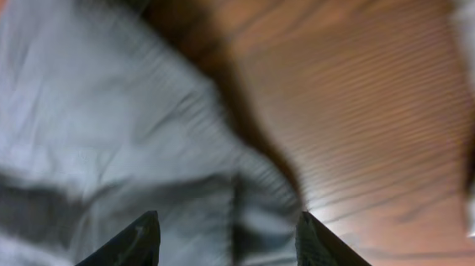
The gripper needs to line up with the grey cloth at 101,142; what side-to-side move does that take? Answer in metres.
0.118 metres to the left, roughly.
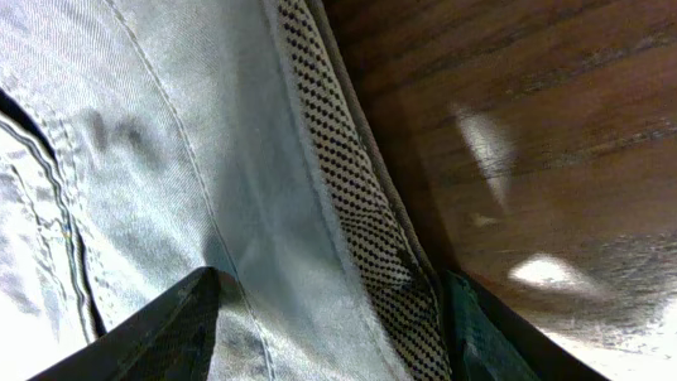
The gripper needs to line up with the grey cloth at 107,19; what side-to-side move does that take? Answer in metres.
0.049 metres to the left, roughly.
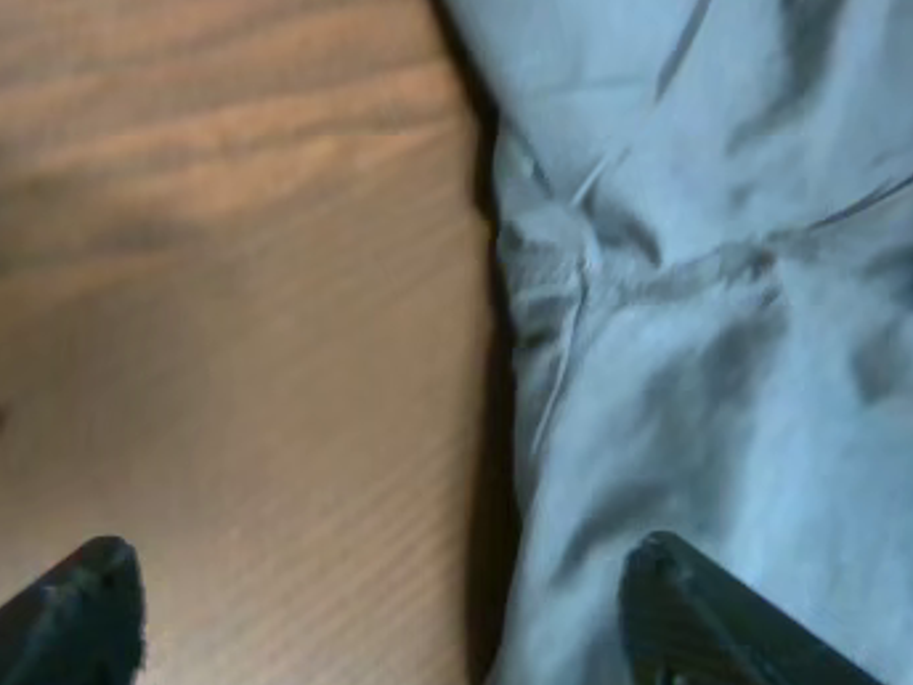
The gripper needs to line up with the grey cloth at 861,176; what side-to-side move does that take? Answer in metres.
0.188 metres to the right, roughly.
